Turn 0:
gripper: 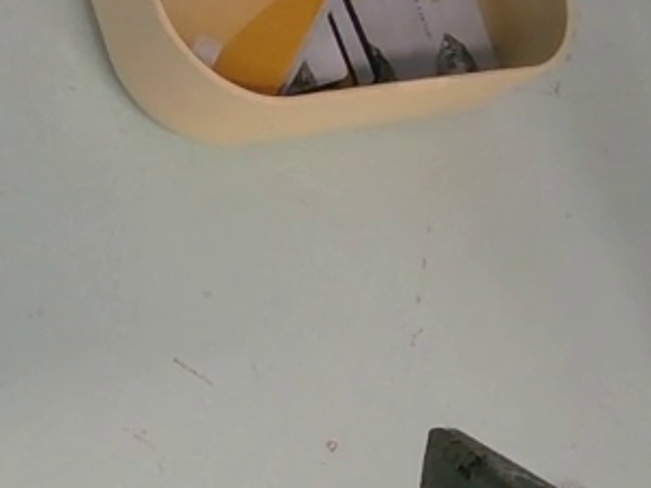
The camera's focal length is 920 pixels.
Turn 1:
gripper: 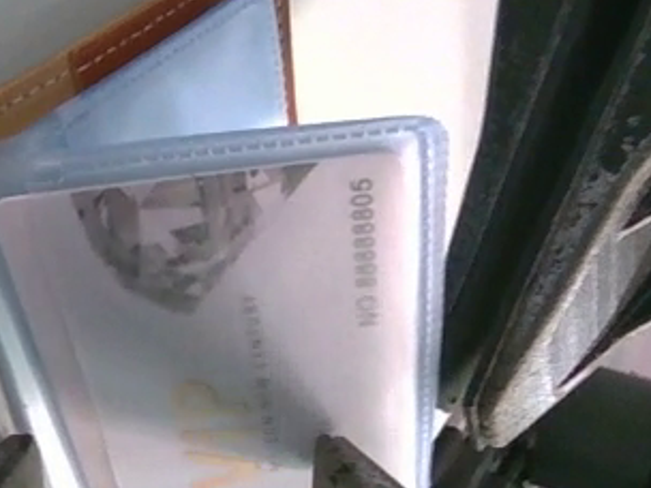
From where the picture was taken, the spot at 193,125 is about 6.3 inches away.
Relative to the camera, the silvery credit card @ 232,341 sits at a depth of 5.2 inches.
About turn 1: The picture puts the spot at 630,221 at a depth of 5.6 inches.
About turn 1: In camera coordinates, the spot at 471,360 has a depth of 5.8 inches.
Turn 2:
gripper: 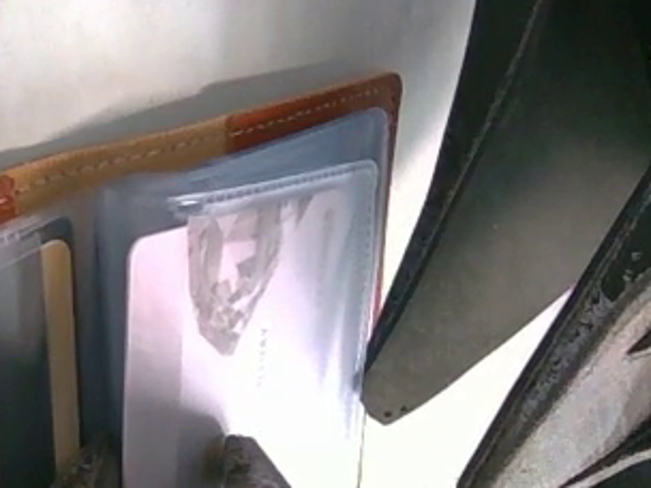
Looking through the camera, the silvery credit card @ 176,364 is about 5.7 inches away.
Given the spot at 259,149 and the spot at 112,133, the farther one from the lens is the spot at 259,149.
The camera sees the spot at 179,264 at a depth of 5.5 inches.
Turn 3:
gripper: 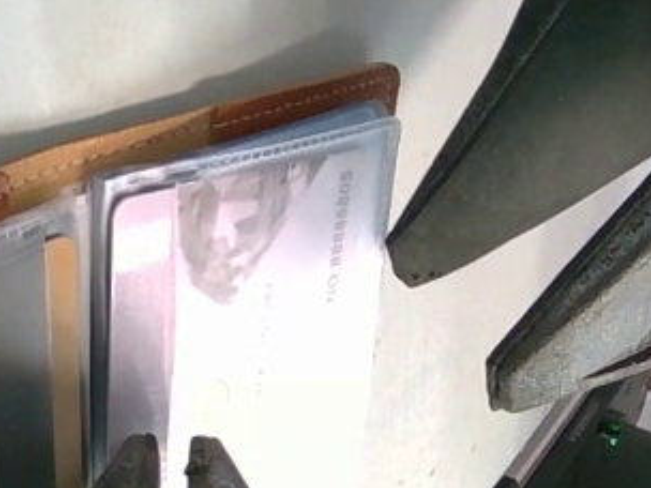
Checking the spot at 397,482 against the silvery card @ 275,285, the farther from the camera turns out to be the spot at 397,482.
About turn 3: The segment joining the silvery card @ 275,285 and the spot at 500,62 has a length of 2.2 inches.
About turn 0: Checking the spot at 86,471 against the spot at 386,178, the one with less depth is the spot at 86,471.
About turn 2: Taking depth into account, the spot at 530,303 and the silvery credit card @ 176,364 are 3.1 inches apart.
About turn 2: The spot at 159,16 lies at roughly 5.3 inches from the camera.
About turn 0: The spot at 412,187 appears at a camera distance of 14.6 inches.
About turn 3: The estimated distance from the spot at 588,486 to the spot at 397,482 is 7.2 inches.
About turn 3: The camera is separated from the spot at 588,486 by 16.9 inches.
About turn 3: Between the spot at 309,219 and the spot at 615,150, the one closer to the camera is the spot at 309,219.
